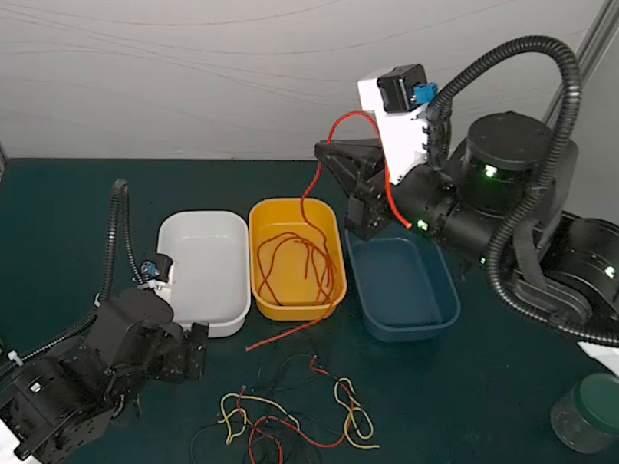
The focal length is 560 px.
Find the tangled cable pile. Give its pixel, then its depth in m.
(271, 433), 0.850 m
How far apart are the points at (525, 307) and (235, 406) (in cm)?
56.5
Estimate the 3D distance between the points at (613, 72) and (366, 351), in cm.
68.1
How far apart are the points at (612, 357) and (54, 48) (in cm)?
98.5
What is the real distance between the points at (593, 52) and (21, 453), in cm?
112.8
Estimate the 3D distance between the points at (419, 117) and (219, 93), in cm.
72.9
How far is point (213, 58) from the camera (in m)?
1.10
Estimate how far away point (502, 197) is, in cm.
37.7
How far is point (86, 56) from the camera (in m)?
1.05
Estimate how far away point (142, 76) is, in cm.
110.5
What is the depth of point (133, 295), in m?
0.55
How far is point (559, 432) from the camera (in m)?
0.86
